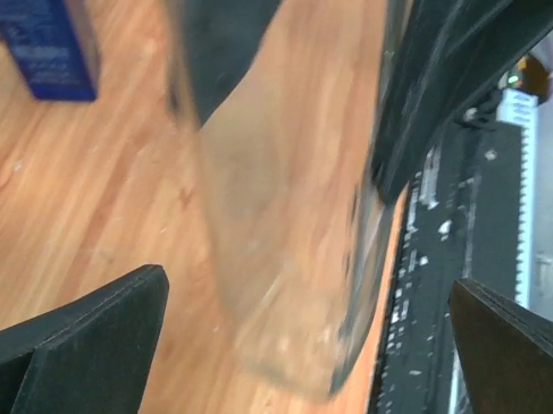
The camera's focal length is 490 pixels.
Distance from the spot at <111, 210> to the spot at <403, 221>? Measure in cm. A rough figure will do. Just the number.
27
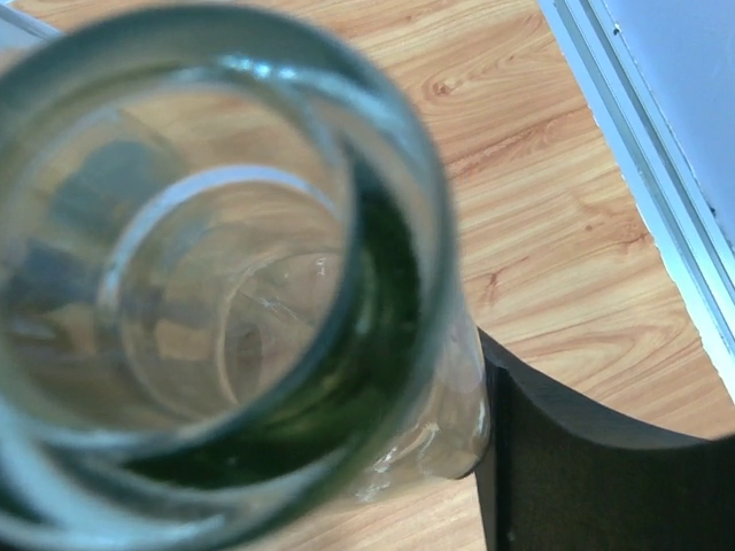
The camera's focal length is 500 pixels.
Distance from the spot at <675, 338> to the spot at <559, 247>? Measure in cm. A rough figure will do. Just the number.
8
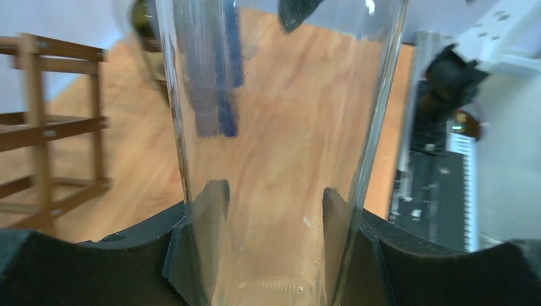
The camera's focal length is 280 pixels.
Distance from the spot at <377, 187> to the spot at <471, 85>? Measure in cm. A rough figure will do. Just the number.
22
